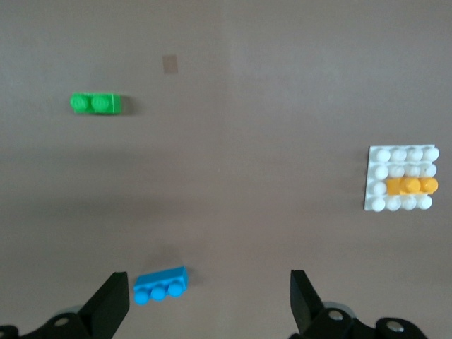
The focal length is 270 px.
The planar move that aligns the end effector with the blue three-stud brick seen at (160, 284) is 0.12 meters left and 0.18 meters down.
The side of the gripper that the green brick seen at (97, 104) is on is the left.
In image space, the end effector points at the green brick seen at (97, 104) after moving up.
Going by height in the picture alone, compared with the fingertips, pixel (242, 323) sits lower.
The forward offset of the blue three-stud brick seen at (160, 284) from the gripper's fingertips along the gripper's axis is 0.33 meters.
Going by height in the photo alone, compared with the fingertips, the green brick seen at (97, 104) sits higher.
